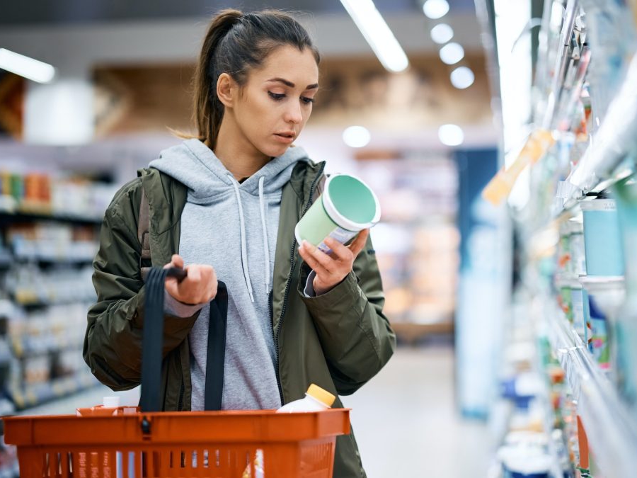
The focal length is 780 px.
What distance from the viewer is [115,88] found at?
9543mm

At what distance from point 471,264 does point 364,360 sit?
644 cm

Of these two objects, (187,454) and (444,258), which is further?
(444,258)

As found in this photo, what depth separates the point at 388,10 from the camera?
312 inches

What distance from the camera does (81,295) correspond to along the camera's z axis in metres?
6.45

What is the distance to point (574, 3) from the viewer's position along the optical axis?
158 cm

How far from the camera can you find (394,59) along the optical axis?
8.03m

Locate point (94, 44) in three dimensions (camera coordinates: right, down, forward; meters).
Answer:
(-2.75, -2.38, 9.61)

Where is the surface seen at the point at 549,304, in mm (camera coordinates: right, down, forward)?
(933, 263, 3114)

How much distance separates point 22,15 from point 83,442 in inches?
312

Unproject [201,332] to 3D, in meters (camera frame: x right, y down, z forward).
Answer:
(-0.24, 0.19, 1.57)

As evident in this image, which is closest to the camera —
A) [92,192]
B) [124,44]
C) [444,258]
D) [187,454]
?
[187,454]

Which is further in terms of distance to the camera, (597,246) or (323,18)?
(323,18)

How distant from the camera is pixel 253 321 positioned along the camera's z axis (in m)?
1.54

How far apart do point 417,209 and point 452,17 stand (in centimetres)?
552

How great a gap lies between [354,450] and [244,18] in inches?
37.9

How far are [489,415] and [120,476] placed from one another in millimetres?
6059

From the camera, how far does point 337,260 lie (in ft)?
4.67

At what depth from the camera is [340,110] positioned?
928cm

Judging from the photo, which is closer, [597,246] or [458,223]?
[597,246]

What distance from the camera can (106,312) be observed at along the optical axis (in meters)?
1.55

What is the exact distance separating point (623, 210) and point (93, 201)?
6.30 m

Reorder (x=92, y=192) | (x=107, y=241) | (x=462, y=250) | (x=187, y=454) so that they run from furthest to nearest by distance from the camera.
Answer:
1. (x=462, y=250)
2. (x=92, y=192)
3. (x=107, y=241)
4. (x=187, y=454)
